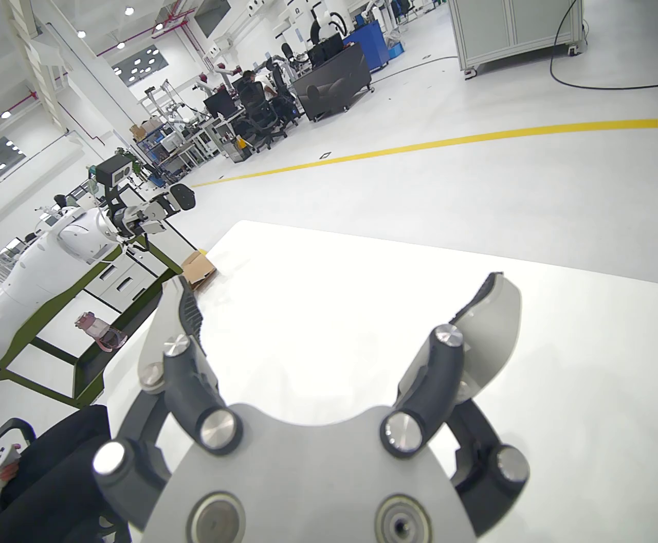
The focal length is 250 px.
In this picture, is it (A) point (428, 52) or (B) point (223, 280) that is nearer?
(B) point (223, 280)

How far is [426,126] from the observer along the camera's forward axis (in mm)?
2058

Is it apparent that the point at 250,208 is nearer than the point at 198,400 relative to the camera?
No

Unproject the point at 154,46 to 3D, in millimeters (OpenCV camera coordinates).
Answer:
(-4266, -5262, 5662)

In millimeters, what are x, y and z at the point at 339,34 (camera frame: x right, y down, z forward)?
(179, -2763, 2912)

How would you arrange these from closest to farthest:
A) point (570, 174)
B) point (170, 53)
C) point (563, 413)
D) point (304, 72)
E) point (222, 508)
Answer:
point (222, 508)
point (563, 413)
point (570, 174)
point (304, 72)
point (170, 53)

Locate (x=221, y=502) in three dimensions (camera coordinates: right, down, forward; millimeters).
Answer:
(-20, 49, 44)

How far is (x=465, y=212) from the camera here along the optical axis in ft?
4.07

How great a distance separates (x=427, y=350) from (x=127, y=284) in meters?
1.82

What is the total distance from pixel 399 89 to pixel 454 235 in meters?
2.71

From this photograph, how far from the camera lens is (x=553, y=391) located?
0.21 m

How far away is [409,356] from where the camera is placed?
0.958 ft

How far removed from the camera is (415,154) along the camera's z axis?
1.85 metres

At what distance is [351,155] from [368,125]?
0.58 meters

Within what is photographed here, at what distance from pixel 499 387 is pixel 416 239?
3.660ft

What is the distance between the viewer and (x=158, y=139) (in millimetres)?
4723

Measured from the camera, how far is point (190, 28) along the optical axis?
5711mm

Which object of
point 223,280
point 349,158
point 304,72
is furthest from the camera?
point 304,72

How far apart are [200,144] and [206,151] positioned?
7.60 inches

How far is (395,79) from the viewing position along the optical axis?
335.9cm

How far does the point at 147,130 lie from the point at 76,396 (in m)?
5.50

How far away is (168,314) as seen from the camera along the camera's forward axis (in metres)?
0.09

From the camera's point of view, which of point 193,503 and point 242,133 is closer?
point 193,503
